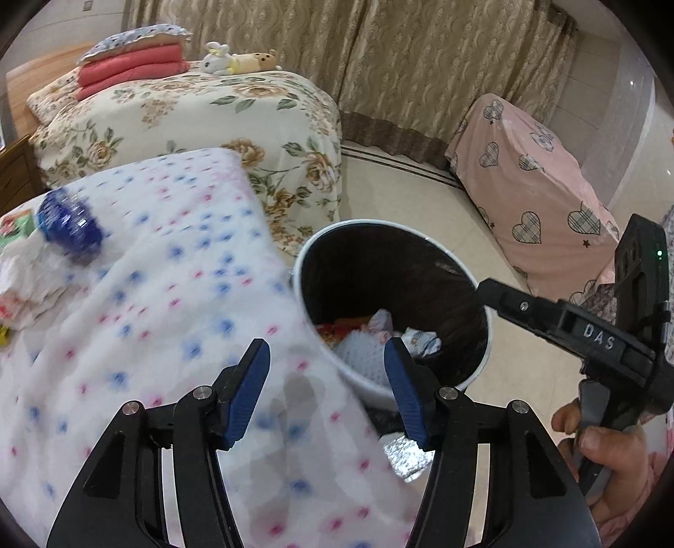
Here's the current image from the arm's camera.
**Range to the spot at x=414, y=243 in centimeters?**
Around 29.2 centimetres

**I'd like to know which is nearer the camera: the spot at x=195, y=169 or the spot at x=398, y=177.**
The spot at x=195, y=169

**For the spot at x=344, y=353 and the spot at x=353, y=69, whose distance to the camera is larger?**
The spot at x=353, y=69

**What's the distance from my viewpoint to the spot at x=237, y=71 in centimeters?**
Around 85.1 centimetres

